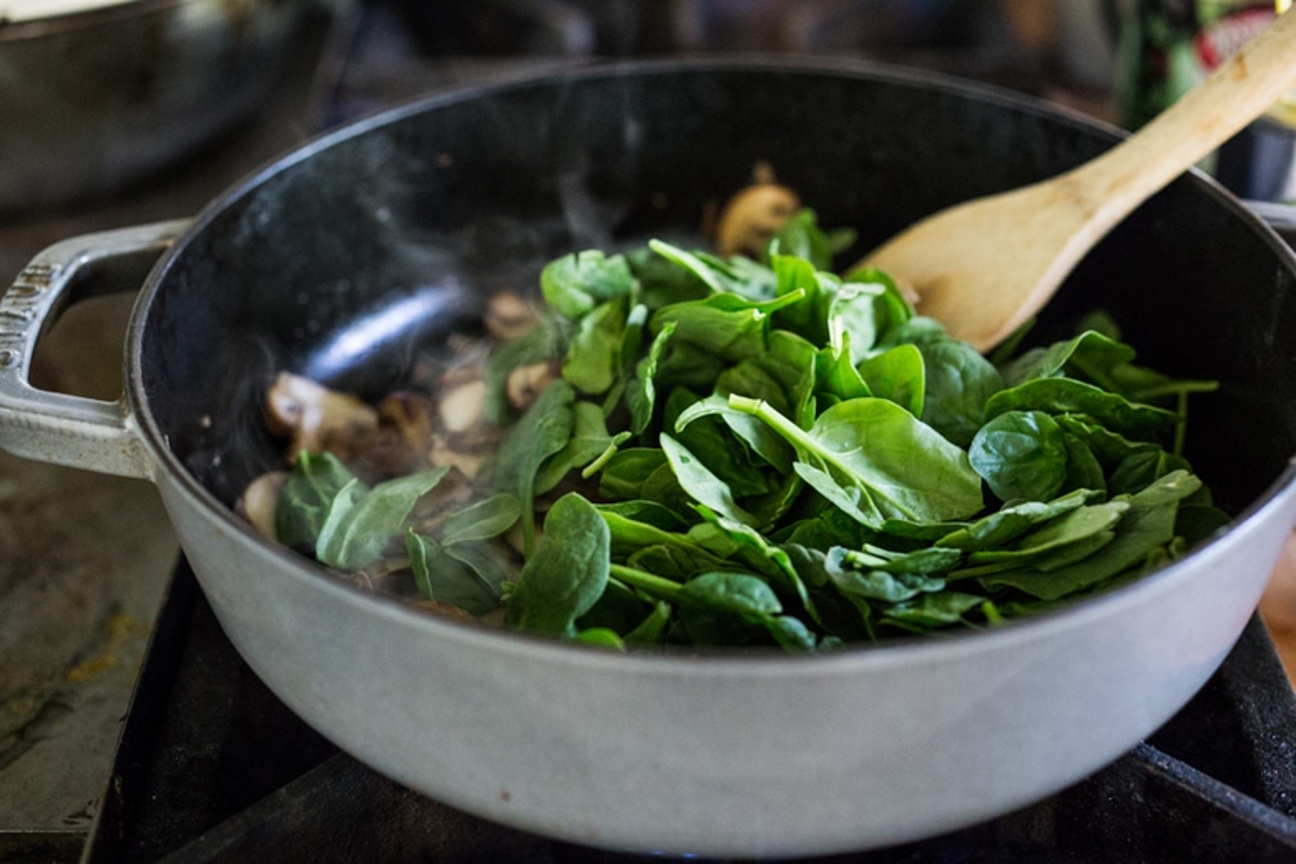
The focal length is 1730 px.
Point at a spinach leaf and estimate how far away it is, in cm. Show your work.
Pixel: (879, 459)
Endpoints: (730, 402), (979, 499)
Apparent size = sqrt((979 - 730)**2 + (499 - 402)**2) = 267 px
True size ~ 6.3 cm
Distance from the camera = focal length * true size / apparent size = 1730 * 6.3 / 267 = 40.8 cm
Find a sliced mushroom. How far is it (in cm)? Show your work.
Pixel: (316, 416)
Endpoints: (266, 401), (376, 427)
Apparent size = sqrt((376 - 266)**2 + (427 - 401)**2) = 113 px
True size ~ 3.3 cm
Distance from the camera = focal length * true size / apparent size = 1730 * 3.3 / 113 = 50.5 cm
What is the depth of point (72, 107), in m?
0.530
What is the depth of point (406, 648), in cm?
33.1
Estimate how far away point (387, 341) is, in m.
0.547
